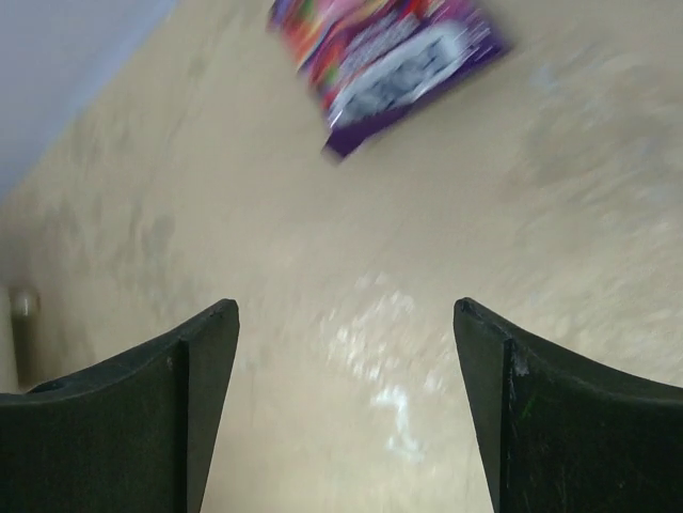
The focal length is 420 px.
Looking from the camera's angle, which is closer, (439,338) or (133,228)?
(439,338)

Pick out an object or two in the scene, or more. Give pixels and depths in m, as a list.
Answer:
- packet [390,53]: 0.286 m

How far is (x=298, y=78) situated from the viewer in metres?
0.351

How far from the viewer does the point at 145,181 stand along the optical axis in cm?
45.1

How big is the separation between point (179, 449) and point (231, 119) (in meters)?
0.347

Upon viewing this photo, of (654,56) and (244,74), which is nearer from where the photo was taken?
(654,56)

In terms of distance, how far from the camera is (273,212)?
0.373 m

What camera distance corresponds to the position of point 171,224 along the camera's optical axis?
1.432ft

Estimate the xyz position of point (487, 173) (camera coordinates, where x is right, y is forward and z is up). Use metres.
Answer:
(0.095, 0.286, 0.061)

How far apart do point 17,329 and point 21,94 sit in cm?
34.2

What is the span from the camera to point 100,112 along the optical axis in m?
0.480

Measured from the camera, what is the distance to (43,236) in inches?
21.90

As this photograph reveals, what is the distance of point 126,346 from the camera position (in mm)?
488

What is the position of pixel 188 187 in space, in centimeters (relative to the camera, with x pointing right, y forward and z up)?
(-16.2, 42.1, 7.5)

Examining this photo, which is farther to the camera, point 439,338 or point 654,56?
point 439,338

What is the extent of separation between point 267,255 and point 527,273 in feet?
0.717

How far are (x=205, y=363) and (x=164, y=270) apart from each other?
0.367 m

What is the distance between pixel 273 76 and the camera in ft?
1.188
